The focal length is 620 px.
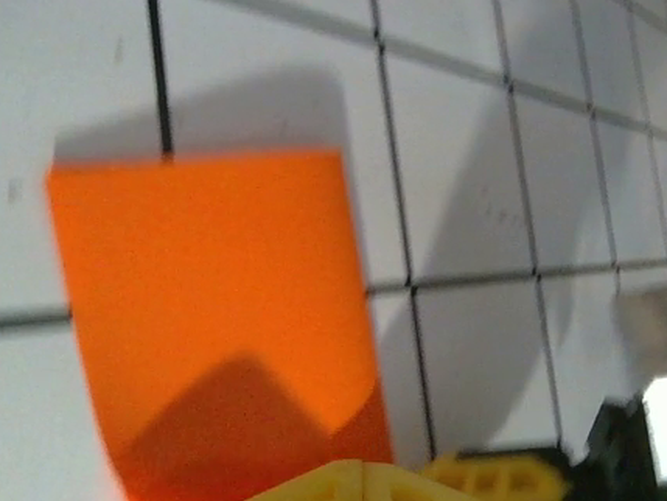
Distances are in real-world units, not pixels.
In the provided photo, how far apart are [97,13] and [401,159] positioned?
0.409 ft

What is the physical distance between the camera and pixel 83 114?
162 millimetres

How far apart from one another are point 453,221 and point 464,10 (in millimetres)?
111

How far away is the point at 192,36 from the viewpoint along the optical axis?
18.9cm

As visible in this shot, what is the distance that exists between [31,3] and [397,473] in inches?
5.74

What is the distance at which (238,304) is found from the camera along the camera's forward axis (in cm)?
18.5

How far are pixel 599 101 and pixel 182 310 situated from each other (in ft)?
1.097

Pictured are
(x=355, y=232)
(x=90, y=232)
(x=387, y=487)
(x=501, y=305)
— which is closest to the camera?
(x=387, y=487)

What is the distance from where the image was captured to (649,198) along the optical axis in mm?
438

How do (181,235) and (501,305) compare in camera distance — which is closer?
(181,235)

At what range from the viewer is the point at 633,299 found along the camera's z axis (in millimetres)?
171

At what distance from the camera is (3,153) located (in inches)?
5.80

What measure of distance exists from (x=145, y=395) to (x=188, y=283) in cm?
3.3

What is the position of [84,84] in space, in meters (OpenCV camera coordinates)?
(-0.065, -0.043, 0.164)

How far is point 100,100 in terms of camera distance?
16.6cm

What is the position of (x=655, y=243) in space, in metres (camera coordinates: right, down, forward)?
(0.230, -0.005, 0.432)

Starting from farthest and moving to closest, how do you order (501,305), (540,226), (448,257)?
(540,226) → (501,305) → (448,257)

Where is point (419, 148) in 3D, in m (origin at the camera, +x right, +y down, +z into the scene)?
(0.036, -0.042, 0.258)

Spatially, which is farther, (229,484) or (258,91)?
(258,91)

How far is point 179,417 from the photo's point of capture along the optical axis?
0.166 metres

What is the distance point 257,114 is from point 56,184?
71 mm

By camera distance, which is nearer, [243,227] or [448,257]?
[243,227]

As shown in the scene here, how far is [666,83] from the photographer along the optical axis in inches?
19.95
